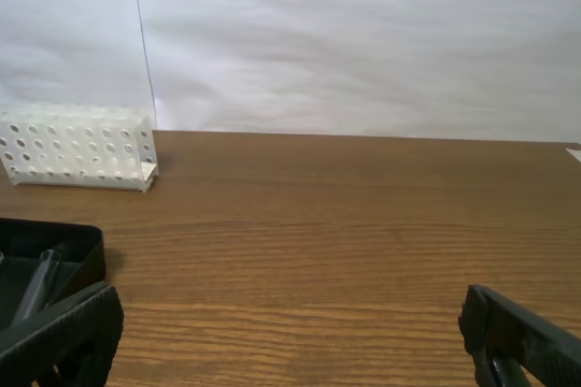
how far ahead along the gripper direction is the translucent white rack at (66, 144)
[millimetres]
Moving straight along its axis, the tool tip reaches the level of the translucent white rack at (66, 144) after 333 millimetres.

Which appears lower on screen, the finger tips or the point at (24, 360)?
In the camera image, the point at (24, 360) appears lower than the finger tips.

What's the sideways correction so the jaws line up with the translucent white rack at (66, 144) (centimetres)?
The horizontal offset in the image from the tool tip to the translucent white rack at (66, 144) is 28.3 centimetres to the left.

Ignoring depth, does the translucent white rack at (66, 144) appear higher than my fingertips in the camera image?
Yes.

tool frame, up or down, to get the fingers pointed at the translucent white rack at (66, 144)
For pointing at the translucent white rack at (66, 144), the required vertical shift in the tool frame is down.

